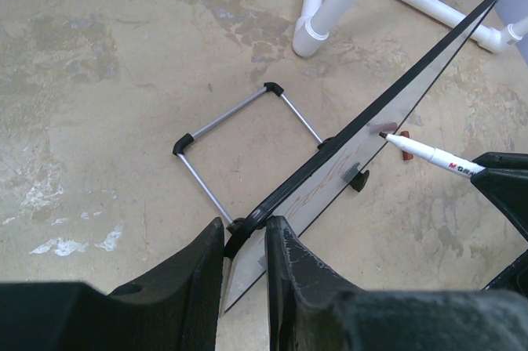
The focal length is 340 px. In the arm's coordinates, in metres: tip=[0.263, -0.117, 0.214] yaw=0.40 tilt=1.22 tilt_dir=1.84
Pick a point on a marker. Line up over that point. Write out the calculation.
Marker: pixel (456, 164)
Going straight down, the gripper lands at: (250, 221)
Error right in the picture ≈ 0.125 m
Error up in the picture ≈ 0.041 m
Picture right, in the arm's axes = (cos(yaw), sin(yaw)) = (cos(0.40), sin(0.40)) = (0.921, 0.389)
Picture up, in the arm's axes = (-sin(yaw), cos(yaw)) = (-0.389, 0.921)
Move = error right × picture right + error up × picture up = 0.125 × (0.921, 0.389) + 0.041 × (-0.389, 0.921) = (0.099, 0.086) m
Target = tip + move = (0.263, -0.117) + (0.099, 0.086) = (0.362, -0.031) m
Distance to move = √(0.099² + 0.086²) = 0.131 m
Already lined up (within 0.02 m)? 0.131 ≥ 0.02, so no
